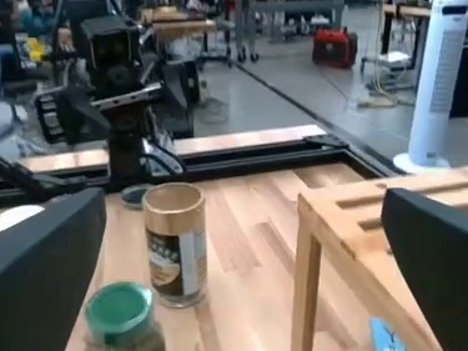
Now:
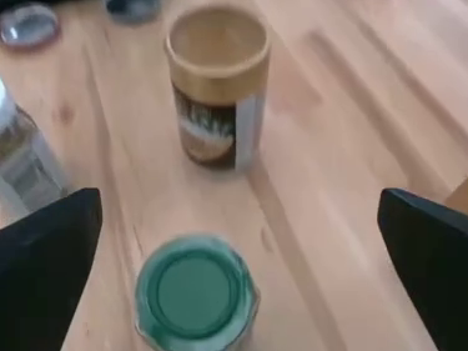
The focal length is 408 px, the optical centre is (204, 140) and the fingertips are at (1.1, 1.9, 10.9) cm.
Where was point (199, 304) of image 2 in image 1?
[119, 308]
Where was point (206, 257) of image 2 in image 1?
[130, 290]
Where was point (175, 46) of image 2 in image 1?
[149, 201]
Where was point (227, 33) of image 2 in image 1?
[182, 197]
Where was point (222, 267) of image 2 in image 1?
[135, 294]
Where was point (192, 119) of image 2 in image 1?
[154, 249]
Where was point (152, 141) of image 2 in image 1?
[132, 281]
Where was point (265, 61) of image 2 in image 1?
[197, 209]
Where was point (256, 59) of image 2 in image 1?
[192, 207]
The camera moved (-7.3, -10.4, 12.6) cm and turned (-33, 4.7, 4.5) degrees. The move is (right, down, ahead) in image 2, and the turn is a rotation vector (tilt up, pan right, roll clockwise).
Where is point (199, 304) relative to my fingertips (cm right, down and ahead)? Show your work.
In image 1: (119, 308)
Lens distortion: small
Corrected for the turn = (119, 308) rotated by (33, -4.7, -4.5) degrees = (93, 72)
Disparity in y = 72 - 304 = -232 px
Pixels from centre = 72 - 140 = -68 px
Depth = (focal length × move down - pixels from centre × move ahead) / disparity = (408 × (-10.4) - (-68) × 12.6) / (-232) = (-4243.2 - (-856.8)) / (-232) = -3386.4 / (-232) = 14.6 cm
Right of the camera = (x - centre x) × depth / focal length = (199 - 204) × 14.6 / 408 = -0.2 cm
Down from the camera = (y - centre y) × depth / focal length = (304 - 140) × 14.6 / 408 = 5.9 cm
Offset = (right, down, depth) - fingertips = (-0.2, 5.9, 14.6) - (1.1, 1.9, 10.9) = (-1.3, 4.0, 3.7) cm
Would closing now pinch that exact spot? no
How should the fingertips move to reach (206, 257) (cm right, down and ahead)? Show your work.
In image 1: (130, 290)
Lens distortion: small
Corrected for the turn = (130, 290) rotated by (33, -4.7, -4.5) degrees = (100, 54)
Disparity in y = 54 - 257 = -203 px
Pixels from centre = 54 - 140 = -86 px
Depth = (focal length × move down - pixels from centre × move ahead) / disparity = (408 × (-10.4) - (-86) × 12.6) / (-203) = (-4243.2 - (-1083.6)) / (-203) = -3159.6 / (-203) = 15.6 cm
Right of the camera = (x - centre x) × depth / focal length = (206 - 204) × 15.6 / 408 = 0.1 cm
Down from the camera = (y - centre y) × depth / focal length = (257 - 140) × 15.6 / 408 = 4.5 cm
Offset = (right, down, depth) - fingertips = (0.1, 4.5, 15.6) - (1.1, 1.9, 10.9) = (-1.0, 2.6, 4.7) cm
Would closing now pinch that exact spot? no
